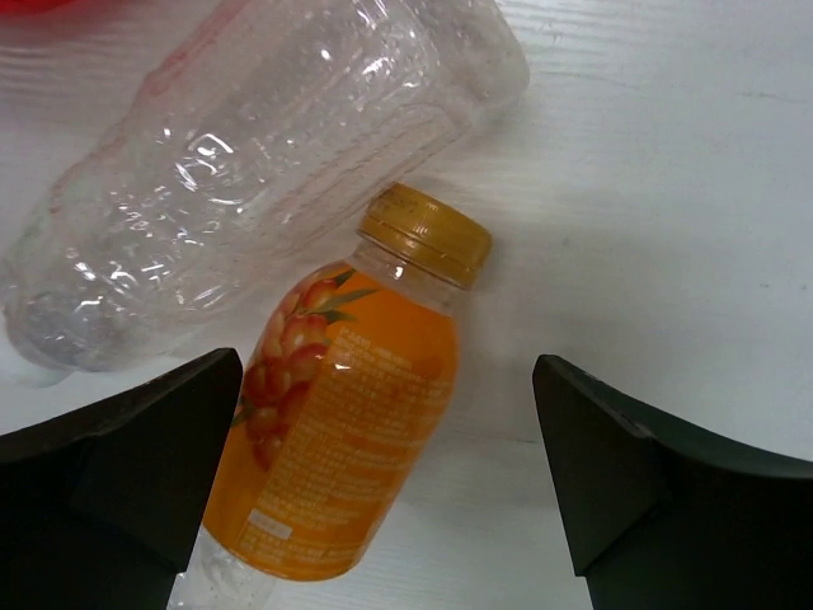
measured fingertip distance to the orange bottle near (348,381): 0.9 inches
